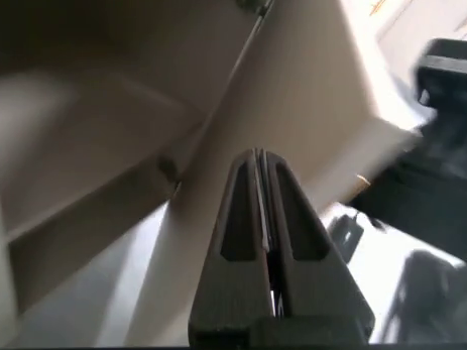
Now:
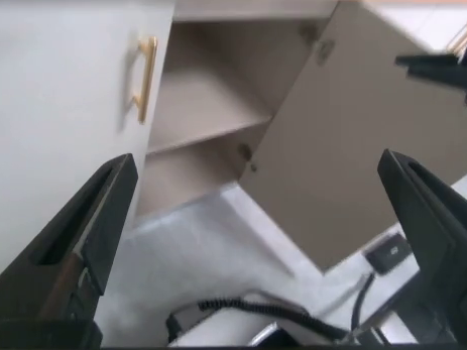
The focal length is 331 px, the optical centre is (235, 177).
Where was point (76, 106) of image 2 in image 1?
out of view
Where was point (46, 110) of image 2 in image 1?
out of view
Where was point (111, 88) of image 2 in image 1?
out of view
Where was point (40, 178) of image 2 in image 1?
out of view
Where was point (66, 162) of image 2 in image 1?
out of view
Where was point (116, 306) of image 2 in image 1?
out of view
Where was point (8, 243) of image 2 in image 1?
out of view
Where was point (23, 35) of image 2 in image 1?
out of view
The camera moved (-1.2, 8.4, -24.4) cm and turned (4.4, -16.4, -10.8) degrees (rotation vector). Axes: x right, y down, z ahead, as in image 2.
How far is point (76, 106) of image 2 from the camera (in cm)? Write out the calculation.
Same point in image 1: out of view, so can't triangulate
Depth by eye ≈ 43.1 cm
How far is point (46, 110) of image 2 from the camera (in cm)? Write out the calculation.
Same point in image 1: out of view, so can't triangulate
Depth by eye ≈ 40.9 cm
